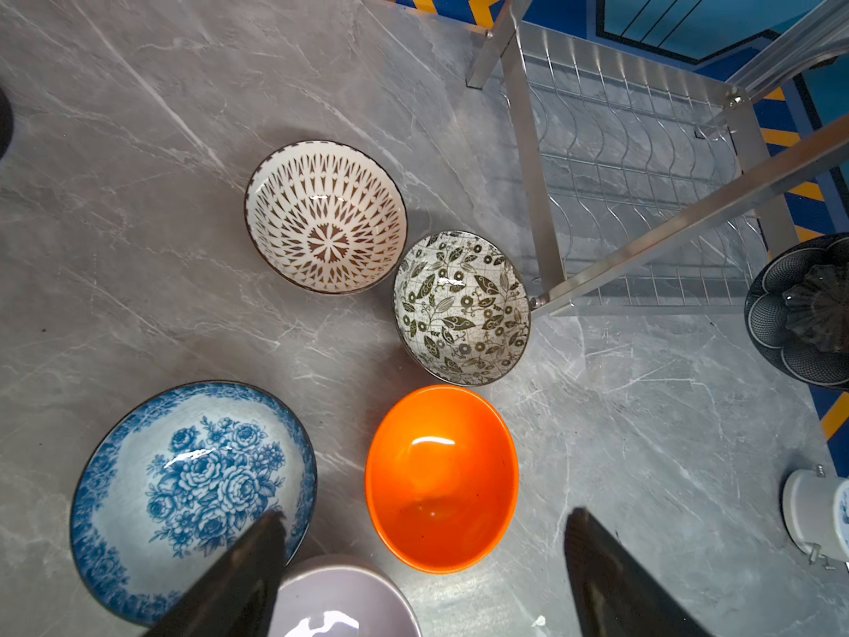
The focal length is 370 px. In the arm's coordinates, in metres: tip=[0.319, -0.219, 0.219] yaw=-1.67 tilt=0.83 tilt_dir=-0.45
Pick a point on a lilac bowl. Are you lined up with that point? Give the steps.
Lilac bowl: pixel (341, 607)
Spot straight below the gripper: (333, 473)
Error right in the image ≈ 0.011 m
Error up in the image ≈ -0.080 m
Image right, in the arm's axes = (cos(yaw), sin(yaw)) = (cos(-1.67), sin(-1.67)) = (-0.099, -0.995)
Image up, in the arm's axes = (-sin(yaw), cos(yaw)) = (0.995, -0.099)
Move = error right * image right + error up * image up = 0.011 * (-0.099, -0.995) + (-0.080) * (0.995, -0.099) = (-0.081, -0.003) m
Target = tip + move = (0.319, -0.219) + (-0.081, -0.003) = (0.238, -0.222) m
Length of the move = sqrt((-0.081)^2 + (-0.003)^2) = 0.081 m
Lined up (within 0.02 m)? 0.081 >= 0.02, so no
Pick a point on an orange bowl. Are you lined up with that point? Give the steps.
Orange bowl: pixel (444, 476)
Spot straight below the gripper: (333, 473)
Error right in the image ≈ 0.083 m
Error up in the image ≈ -0.003 m
Image right, in the arm's axes = (cos(yaw), sin(yaw)) = (cos(-1.67), sin(-1.67)) = (-0.099, -0.995)
Image up, in the arm's axes = (-sin(yaw), cos(yaw)) = (0.995, -0.099)
Move = error right * image right + error up * image up = 0.083 * (-0.099, -0.995) + (-0.003) * (0.995, -0.099) = (-0.011, -0.082) m
Target = tip + move = (0.319, -0.219) + (-0.011, -0.082) = (0.308, -0.301) m
Length of the move = sqrt((-0.011)^2 + (-0.082)^2) = 0.083 m
Lined up (within 0.02 m)? 0.083 >= 0.02, so no
